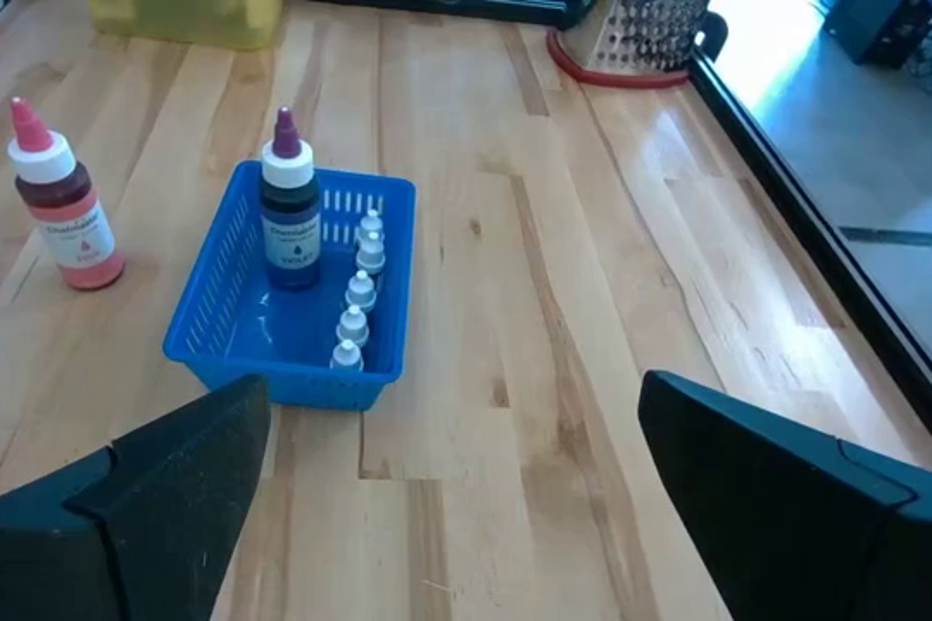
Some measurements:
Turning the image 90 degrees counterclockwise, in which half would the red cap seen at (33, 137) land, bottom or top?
Bottom

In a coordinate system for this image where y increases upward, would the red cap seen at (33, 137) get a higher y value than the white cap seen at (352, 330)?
Yes

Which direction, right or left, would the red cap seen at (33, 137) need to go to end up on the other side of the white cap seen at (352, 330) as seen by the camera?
Right

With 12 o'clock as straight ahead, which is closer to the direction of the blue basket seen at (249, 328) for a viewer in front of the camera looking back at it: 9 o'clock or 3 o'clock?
3 o'clock

